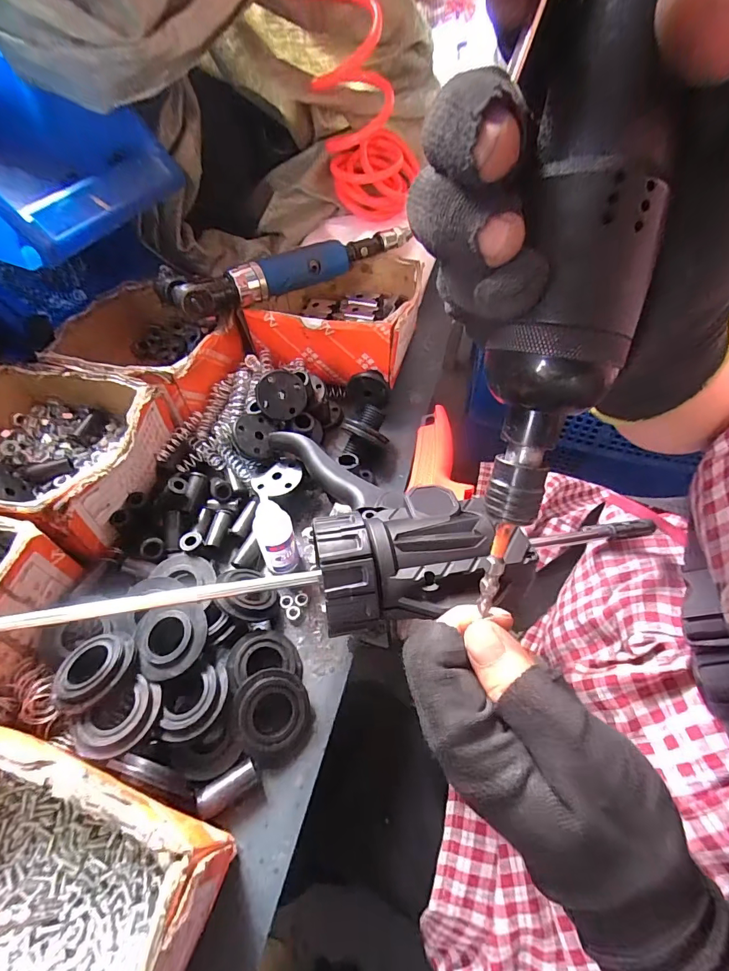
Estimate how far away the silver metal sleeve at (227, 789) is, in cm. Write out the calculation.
Edge pixels: (195, 811), (257, 771)
Actual size: about 4.1 cm
Size in pixels = sqrt((257 - 195)^2 + (811 - 771)^2) = 74 px
Focal length: about 420 px
Distance = focal length * actual size / size in pixels = 420 * 4.1 / 74 = 23.3 cm
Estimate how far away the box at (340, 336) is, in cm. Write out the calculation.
Edge pixels: (245, 315), (417, 315)
Actual size: about 18.6 cm
Size in pixels = 417 - 245 = 172 px
Distance = focal length * actual size / size in pixels = 420 * 18.6 / 172 = 45.4 cm
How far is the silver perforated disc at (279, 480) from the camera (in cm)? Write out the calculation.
Edge pixels: (256, 494), (300, 467)
Actual size: about 4.2 cm
Size in pixels = sqrt((300 - 256)^2 + (494 - 467)^2) = 52 px
Distance = focal length * actual size / size in pixels = 420 * 4.2 / 52 = 33.9 cm
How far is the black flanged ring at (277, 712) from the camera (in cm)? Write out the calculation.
Edge pixels: (272, 668), (272, 756)
Actual size: about 5.2 cm
Size in pixels = 756 - 668 = 88 px
Distance = focal length * actual size / size in pixels = 420 * 5.2 / 88 = 24.8 cm
